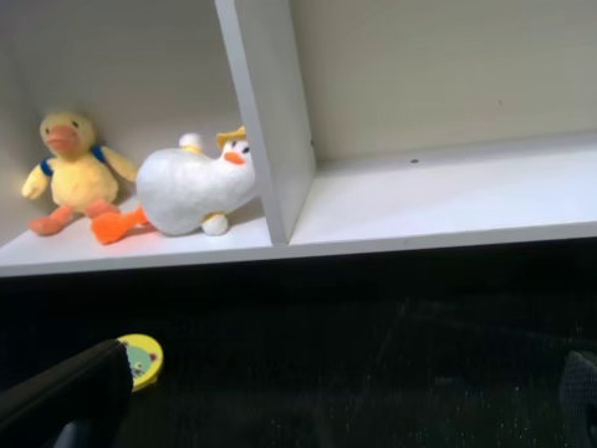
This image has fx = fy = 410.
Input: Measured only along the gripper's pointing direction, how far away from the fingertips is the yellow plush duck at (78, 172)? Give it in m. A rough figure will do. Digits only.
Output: 0.32
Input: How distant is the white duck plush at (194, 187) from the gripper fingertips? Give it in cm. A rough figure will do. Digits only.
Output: 27
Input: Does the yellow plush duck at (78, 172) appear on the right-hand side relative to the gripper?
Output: no
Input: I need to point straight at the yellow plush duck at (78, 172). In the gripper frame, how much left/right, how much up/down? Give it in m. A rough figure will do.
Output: 0.26 left; 0.08 down
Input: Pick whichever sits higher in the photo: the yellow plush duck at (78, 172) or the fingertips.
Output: the yellow plush duck at (78, 172)
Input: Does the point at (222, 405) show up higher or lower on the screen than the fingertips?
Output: lower
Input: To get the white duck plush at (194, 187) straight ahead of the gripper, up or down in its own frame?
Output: down
